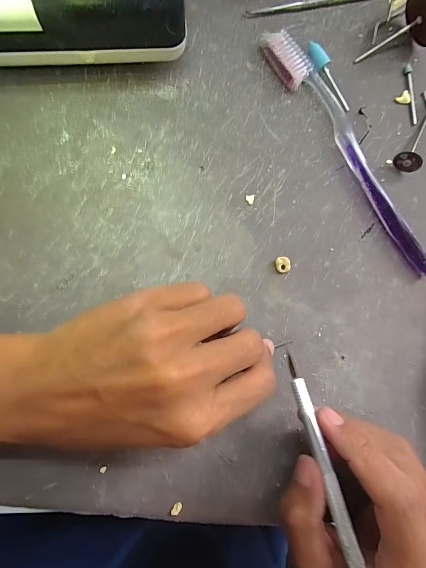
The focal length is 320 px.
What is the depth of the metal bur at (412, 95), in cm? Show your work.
Endpoints: (407, 63), (413, 126)
Real size ≈ 4.4 cm
Size in pixels = sqrt((413 - 407)^2 + (126 - 63)^2) = 63 px
Depth = focal length * real size / size in pixels = 320 * 4.4 / 63 = 22.3 cm
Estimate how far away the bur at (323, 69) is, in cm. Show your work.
Endpoints: (311, 41), (346, 112)
Real size ≈ 5.3 cm
Size in pixels = sqrt((346 - 311)^2 + (112 - 41)^2) = 79 px
Depth = focal length * real size / size in pixels = 320 * 5.3 / 79 = 21.5 cm
